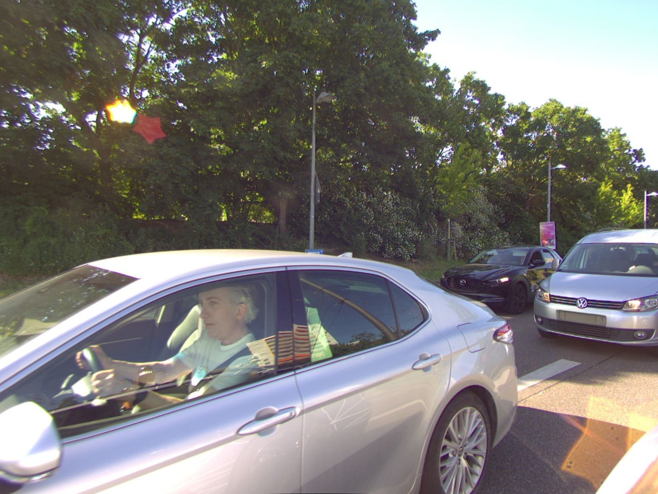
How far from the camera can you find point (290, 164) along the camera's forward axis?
15372mm

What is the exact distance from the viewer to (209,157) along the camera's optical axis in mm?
12946

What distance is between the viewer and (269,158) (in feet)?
44.5

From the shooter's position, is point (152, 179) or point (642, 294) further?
point (152, 179)

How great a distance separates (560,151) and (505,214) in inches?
258

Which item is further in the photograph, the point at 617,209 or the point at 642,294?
the point at 617,209

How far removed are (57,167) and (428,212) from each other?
19.1 metres

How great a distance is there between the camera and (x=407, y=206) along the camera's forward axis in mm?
21967

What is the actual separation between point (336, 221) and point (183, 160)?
358 inches

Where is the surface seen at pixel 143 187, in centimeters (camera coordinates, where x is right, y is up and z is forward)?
(-728, 224, 1580)

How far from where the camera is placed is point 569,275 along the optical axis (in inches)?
260

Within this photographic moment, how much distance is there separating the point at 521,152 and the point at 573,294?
2513cm

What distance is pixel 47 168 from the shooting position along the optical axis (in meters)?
15.1

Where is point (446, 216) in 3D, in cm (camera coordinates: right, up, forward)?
(722, 180, 2519)

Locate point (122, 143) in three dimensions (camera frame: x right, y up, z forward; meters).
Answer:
(-5.79, 2.80, 11.28)

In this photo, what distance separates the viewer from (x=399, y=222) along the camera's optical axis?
22.0 meters

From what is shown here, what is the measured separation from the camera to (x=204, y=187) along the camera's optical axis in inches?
534

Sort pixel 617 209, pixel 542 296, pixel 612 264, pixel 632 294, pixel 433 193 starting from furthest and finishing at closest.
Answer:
pixel 617 209, pixel 433 193, pixel 612 264, pixel 542 296, pixel 632 294

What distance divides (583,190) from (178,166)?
88.0ft

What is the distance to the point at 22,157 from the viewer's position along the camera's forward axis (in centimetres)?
1389

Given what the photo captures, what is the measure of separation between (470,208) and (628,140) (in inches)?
1452

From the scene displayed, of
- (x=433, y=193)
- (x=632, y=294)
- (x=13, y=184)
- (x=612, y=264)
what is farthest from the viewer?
(x=433, y=193)

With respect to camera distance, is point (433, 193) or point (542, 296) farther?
point (433, 193)
